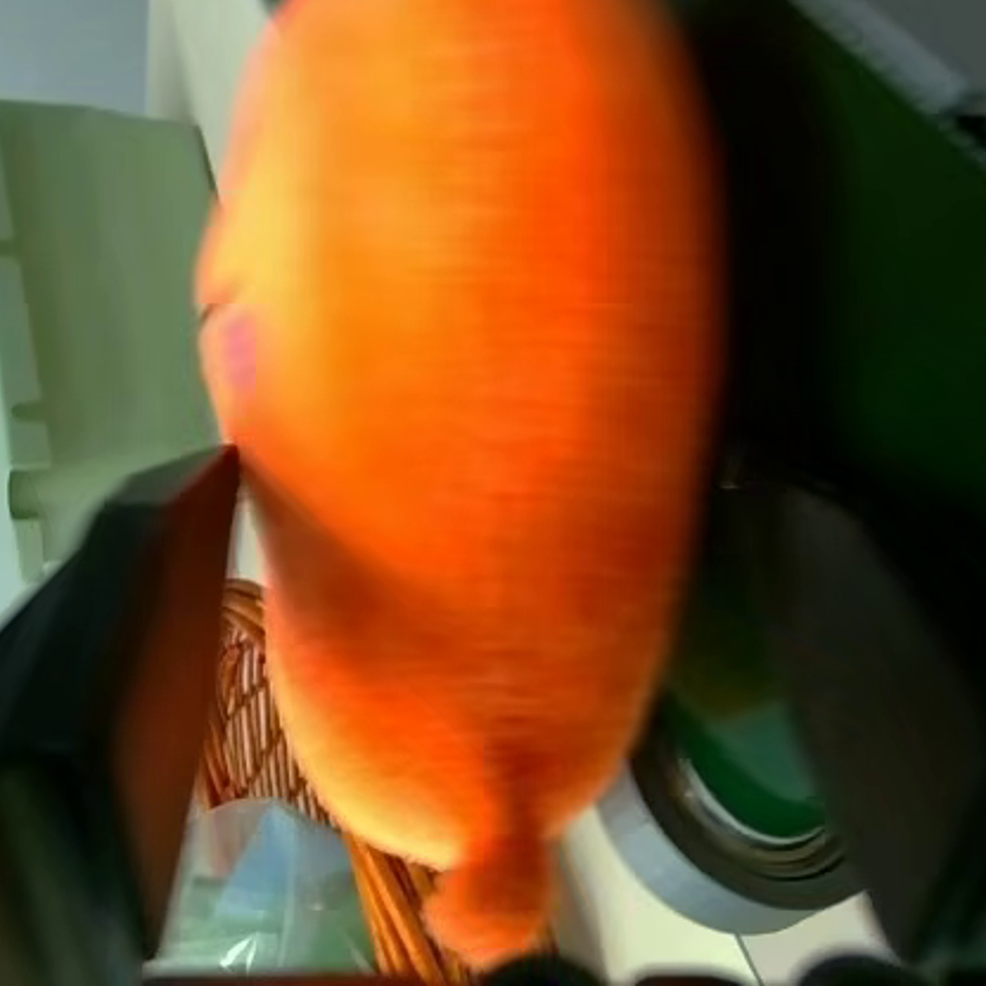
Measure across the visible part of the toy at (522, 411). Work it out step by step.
Physical size ≈ 5.1 cm
Edge pixels: (216, 411), (712, 411)
Apparent size = 712 - 216 = 496 px
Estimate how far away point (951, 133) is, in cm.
7.3
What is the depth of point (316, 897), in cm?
28.2
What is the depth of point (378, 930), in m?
0.249
